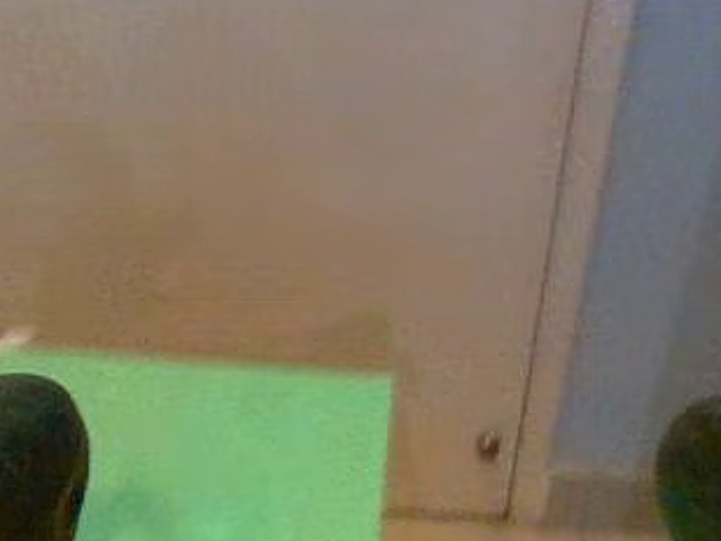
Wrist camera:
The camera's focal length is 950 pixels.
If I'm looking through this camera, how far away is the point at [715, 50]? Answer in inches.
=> 33 inches
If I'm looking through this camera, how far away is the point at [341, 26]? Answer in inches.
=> 34 inches
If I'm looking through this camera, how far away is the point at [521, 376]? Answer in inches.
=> 40 inches
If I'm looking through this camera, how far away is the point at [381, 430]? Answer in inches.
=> 19 inches
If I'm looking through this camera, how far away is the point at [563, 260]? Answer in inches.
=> 37 inches
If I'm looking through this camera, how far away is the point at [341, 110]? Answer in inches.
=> 35 inches
